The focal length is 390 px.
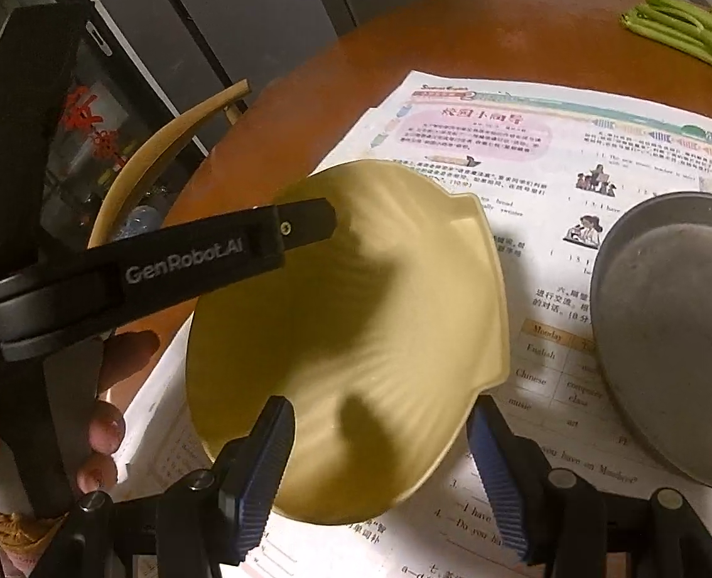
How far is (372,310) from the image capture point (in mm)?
162

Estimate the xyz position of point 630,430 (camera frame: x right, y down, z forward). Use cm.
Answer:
(10.2, 5.2, 10.9)

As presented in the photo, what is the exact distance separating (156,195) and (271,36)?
988mm

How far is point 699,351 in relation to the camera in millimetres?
111

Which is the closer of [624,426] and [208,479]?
[208,479]

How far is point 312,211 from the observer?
0.160 metres

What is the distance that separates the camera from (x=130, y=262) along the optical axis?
78 millimetres

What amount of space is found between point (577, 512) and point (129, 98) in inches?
70.91

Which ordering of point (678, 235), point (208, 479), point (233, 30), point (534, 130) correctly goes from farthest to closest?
point (233, 30)
point (534, 130)
point (678, 235)
point (208, 479)

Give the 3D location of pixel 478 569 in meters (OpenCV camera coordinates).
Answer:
(0.042, 0.100, 0.105)

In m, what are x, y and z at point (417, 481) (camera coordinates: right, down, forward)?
(0.018, 0.059, 0.107)

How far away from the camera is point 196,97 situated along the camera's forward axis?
1216 mm

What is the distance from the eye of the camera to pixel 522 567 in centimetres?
10.0

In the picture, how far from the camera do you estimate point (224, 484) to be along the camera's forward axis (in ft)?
0.242

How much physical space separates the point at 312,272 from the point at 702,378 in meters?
0.179

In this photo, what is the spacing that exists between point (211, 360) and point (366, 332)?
69 millimetres

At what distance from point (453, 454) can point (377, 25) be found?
0.533 metres

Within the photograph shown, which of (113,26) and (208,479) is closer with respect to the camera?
(208,479)

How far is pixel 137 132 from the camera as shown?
1388mm

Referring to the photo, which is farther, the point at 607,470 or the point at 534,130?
the point at 534,130

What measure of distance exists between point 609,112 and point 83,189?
1.702 m

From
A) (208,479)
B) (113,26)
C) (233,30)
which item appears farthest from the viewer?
(113,26)

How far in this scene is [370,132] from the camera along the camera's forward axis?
276 mm
